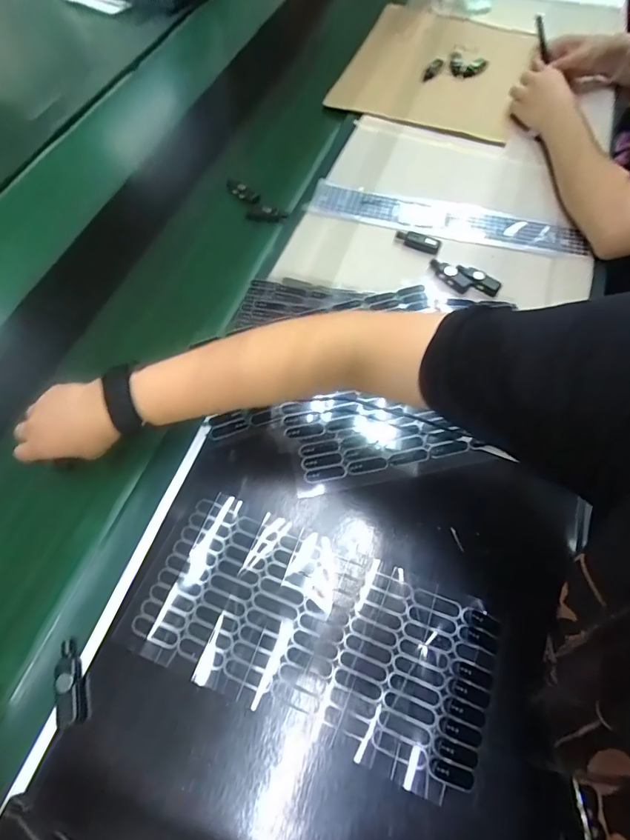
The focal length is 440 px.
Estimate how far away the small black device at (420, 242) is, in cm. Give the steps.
Opposite edges: (395, 235), (440, 248)
True span: about 5.9 cm
Span in the image = sqrt((440 - 395)^2 + (248 - 235)^2) = 47 px
Distance = focal length * true span / span in the image = 440 * 5.9 / 47 = 55.2 cm
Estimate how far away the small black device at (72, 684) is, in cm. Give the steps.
Opposite edges: (68, 639), (74, 725)
True span: about 6.5 cm
Span in the image = sqrt((74 - 68)^2 + (725 - 639)^2) = 86 px
Distance = focal length * true span / span in the image = 440 * 6.5 / 86 = 33.3 cm
